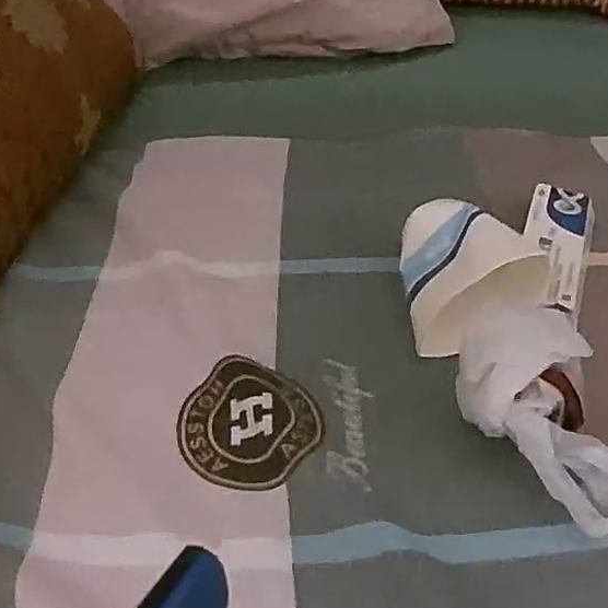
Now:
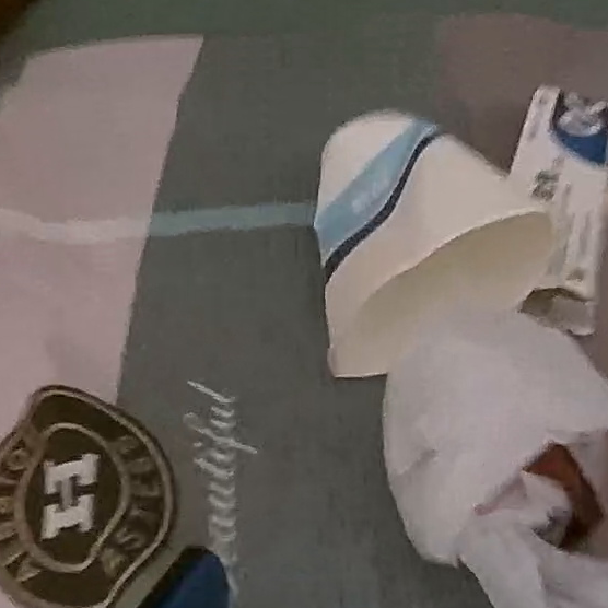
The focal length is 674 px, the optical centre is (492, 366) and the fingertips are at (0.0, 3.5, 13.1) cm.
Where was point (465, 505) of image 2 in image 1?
[509, 395]
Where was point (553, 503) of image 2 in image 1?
[556, 399]
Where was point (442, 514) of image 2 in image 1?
[496, 402]
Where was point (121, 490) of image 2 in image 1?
[290, 413]
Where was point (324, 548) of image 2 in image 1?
[419, 450]
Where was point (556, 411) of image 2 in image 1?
[555, 345]
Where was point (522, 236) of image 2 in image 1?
[533, 270]
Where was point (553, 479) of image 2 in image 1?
[555, 386]
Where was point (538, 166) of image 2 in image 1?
[540, 234]
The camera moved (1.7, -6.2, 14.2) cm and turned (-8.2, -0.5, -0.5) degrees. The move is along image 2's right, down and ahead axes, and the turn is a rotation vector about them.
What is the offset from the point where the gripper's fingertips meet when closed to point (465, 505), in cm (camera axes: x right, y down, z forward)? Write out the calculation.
Same point in image 1: (509, 395)
Lens distortion: small
With the camera's turn undone = (509, 395) rotated by (8.2, 0.5, 0.5) degrees = (515, 298)
Parallax in y = 298 - 505 = -207 px
Pixels from centre = 298 - 366 = -68 px
Depth = (focal length · move down - pixels from centre · move ahead) / parallax = (674 · (-6.2) - (-68) · 14.2) / (-207) = (-4178.8 - (-965.6)) / (-207) = -3213.2 / (-207) = 15.5 cm
Right of the camera = (x - centre x) · depth / focal length = (465 - 492) · 15.5 / 674 = -0.6 cm
Down from the camera = (y - centre y) · depth / focal length = (505 - 366) · 15.5 / 674 = 3.2 cm
From the fingertips = (right, down, depth) - fingertips = (-0.6, 3.2, 15.5) - (0.0, 3.5, 13.1) = (-0.6, -0.3, 2.4) cm
Would the fingertips close on that exact spot? no
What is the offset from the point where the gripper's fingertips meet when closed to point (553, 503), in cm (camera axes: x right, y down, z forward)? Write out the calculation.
Same point in image 1: (556, 399)
Lens distortion: small
With the camera's turn undone = (556, 399) rotated by (8.2, 0.5, 0.5) degrees = (562, 303)
Parallax in y = 303 - 503 = -200 px
Pixels from centre = 303 - 366 = -63 px
Depth = (focal length · move down - pixels from centre · move ahead) / parallax = (674 · (-6.2) - (-63) · 14.2) / (-200) = (-4178.8 - (-894.6)) / (-200) = -3284.2 / (-200) = 16.4 cm
Right of the camera = (x - centre x) · depth / focal length = (553 - 492) · 16.4 / 674 = 1.5 cm
Down from the camera = (y - centre y) · depth / focal length = (503 - 366) · 16.4 / 674 = 3.3 cm
From the fingertips = (right, down, depth) - fingertips = (1.5, 3.3, 16.4) - (0.0, 3.5, 13.1) = (1.5, -0.2, 3.3) cm
Would the fingertips close on that exact spot? no
